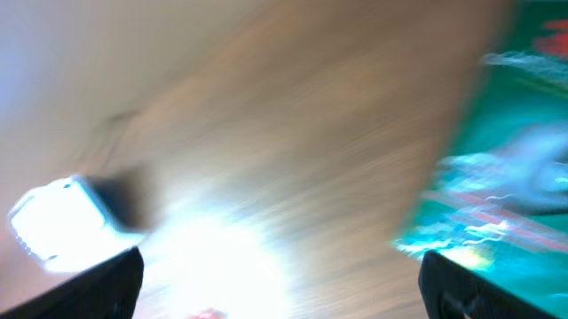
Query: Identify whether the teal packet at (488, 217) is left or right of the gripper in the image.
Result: right
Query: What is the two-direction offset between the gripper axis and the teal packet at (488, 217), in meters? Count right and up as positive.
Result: 0.174, -0.074
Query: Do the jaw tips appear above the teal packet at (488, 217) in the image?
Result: no
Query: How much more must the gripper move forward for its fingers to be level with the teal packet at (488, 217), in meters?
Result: 0.128
